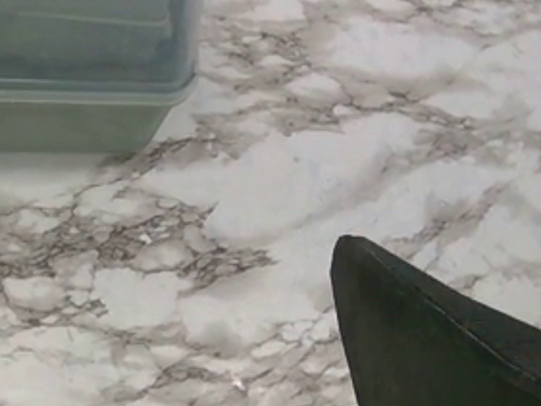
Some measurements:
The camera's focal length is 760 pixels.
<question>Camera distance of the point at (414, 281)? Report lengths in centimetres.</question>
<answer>I'd estimate 12.2cm.</answer>
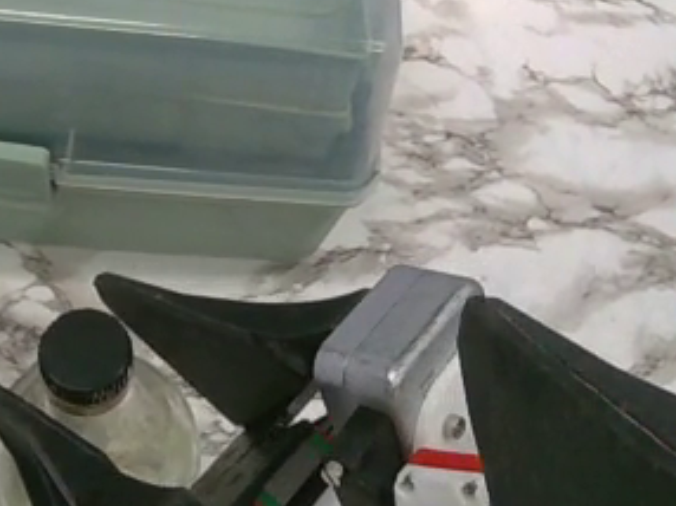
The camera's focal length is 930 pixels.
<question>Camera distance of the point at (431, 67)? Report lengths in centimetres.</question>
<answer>I'd estimate 67.9cm.</answer>
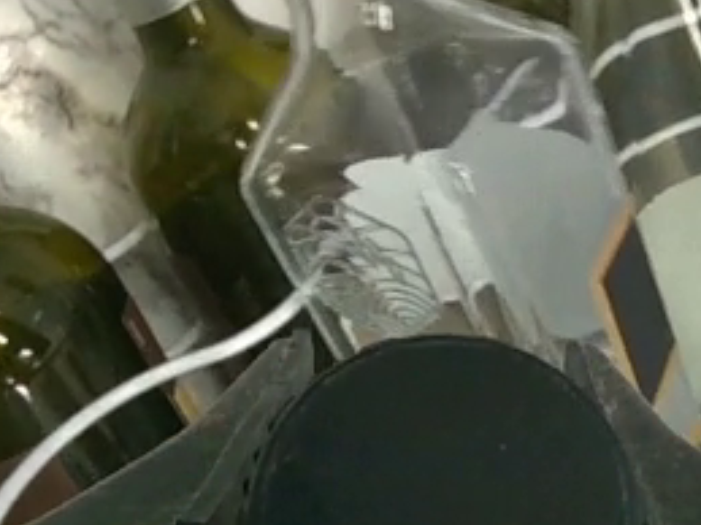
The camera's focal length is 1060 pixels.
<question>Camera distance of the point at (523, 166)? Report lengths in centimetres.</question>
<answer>I'd estimate 22.5cm.</answer>
